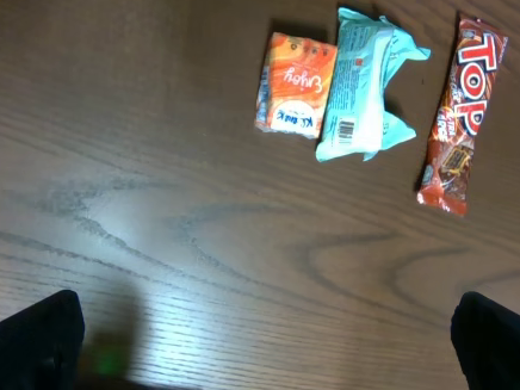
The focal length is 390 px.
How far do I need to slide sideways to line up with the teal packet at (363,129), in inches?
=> right by 3
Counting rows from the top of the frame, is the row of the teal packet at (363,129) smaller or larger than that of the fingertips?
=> smaller
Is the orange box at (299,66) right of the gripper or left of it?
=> right
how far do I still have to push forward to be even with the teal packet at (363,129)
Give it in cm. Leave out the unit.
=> 23
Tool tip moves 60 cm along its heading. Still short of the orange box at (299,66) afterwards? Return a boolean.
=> false
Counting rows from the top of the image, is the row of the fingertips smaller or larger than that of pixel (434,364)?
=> smaller
